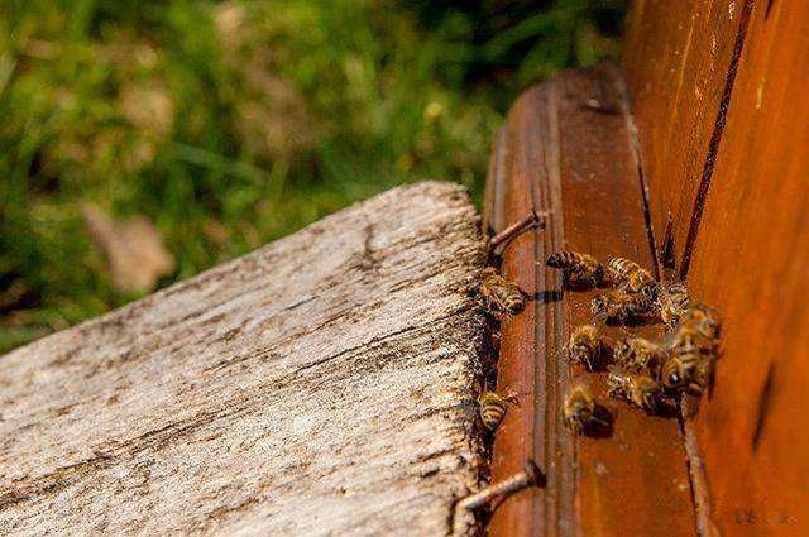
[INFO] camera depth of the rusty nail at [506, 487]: 254 mm
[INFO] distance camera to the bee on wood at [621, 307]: 290 mm
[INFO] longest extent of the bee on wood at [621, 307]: 13 mm
